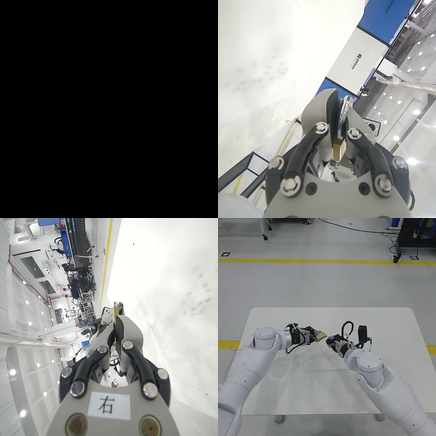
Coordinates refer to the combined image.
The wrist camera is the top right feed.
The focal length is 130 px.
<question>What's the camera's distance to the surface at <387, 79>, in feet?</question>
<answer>22 feet.</answer>
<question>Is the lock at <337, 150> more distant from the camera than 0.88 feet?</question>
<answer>No.</answer>
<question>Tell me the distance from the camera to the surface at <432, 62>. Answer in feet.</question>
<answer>15 feet.</answer>
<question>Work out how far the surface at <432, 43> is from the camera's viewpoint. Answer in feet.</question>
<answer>16 feet.</answer>
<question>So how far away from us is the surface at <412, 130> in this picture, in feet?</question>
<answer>16 feet.</answer>
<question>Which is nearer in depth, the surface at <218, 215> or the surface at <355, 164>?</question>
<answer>The surface at <355, 164>.</answer>
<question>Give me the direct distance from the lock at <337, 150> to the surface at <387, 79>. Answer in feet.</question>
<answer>25 feet.</answer>
